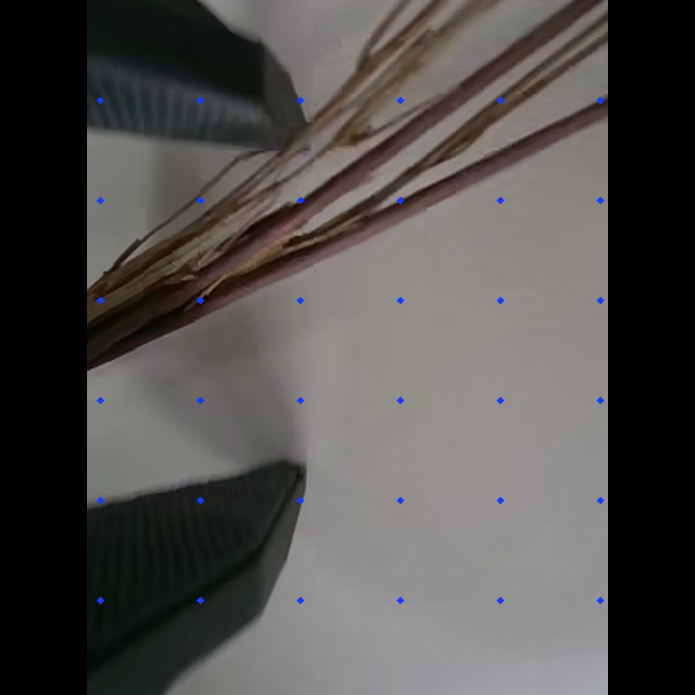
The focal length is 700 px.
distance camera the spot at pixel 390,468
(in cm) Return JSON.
{"estimate_cm": 10.4}
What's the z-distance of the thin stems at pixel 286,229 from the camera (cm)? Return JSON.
{"estimate_cm": 9.5}
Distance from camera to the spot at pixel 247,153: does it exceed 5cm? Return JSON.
{"estimate": true}
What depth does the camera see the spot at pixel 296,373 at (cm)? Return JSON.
{"estimate_cm": 10.6}
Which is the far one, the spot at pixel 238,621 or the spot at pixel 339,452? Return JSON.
{"estimate": "spot at pixel 339,452"}
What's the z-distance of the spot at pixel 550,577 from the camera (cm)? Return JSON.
{"estimate_cm": 10.0}
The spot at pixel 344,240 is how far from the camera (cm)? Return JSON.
{"estimate_cm": 9.8}
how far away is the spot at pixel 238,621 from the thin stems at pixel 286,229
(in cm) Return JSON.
{"estimate_cm": 4.8}
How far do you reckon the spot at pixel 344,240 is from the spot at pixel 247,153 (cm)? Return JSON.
{"estimate_cm": 1.9}
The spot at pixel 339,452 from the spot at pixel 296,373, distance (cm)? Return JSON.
{"estimate_cm": 1.3}
